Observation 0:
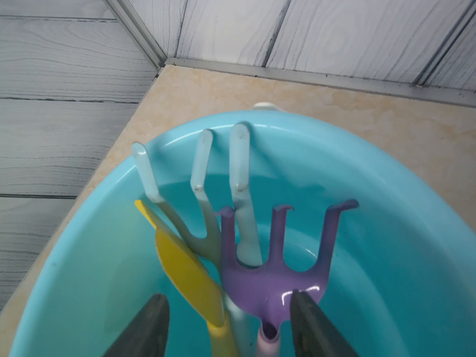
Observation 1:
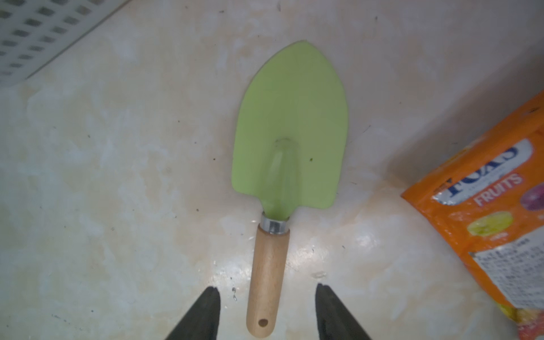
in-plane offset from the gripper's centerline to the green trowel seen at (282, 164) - Right by 0.008 metres; up by 0.040 metres
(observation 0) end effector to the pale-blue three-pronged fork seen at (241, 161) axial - 0.043 metres
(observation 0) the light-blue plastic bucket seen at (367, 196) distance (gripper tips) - 0.075 metres
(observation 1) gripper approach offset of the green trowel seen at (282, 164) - 0.054 metres
